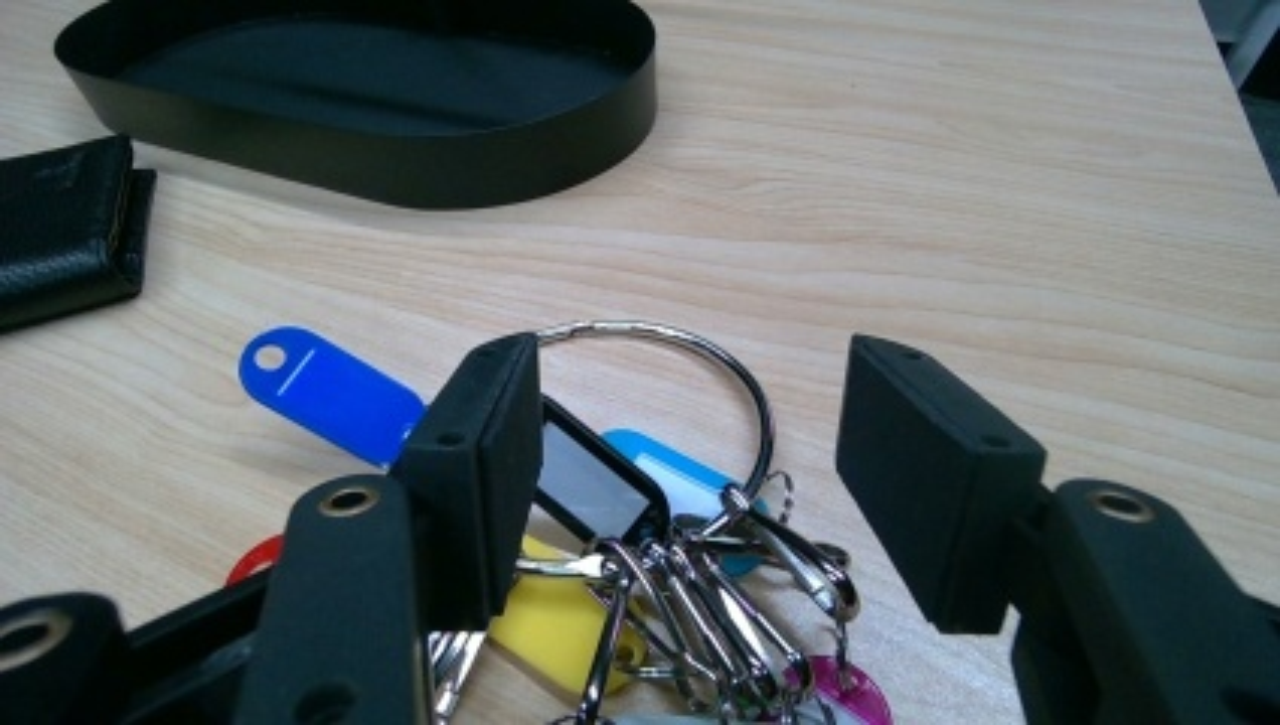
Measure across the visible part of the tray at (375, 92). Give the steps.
True span ≈ 24.4 cm
Edges: (89, 104), (656, 104)
Span in the image = 656 − 89 = 567 px
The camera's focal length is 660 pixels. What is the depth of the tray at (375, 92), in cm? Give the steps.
Depth = focal length × true span ÷ span in the image = 660 × 24.4 ÷ 567 = 28.4 cm
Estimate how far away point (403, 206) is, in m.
0.244
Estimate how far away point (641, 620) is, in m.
0.126
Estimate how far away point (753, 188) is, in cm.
24.5
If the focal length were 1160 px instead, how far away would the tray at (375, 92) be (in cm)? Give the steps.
Depth = focal length × true span ÷ span in the image = 1160 × 24.4 ÷ 567 = 49.9 cm
